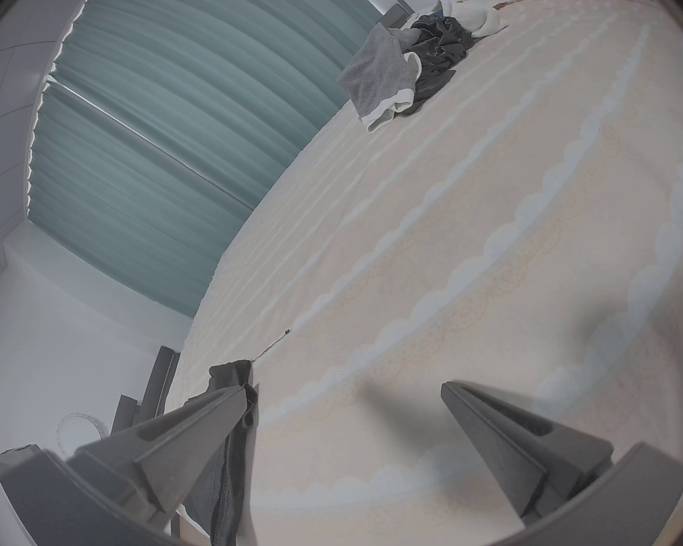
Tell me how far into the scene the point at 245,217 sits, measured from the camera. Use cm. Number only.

163.8

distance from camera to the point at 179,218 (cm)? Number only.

150.5

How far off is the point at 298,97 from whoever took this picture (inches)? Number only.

46.4

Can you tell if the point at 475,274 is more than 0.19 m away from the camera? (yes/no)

No.

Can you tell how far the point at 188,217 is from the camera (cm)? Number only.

152.1

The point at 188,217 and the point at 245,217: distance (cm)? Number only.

50.0

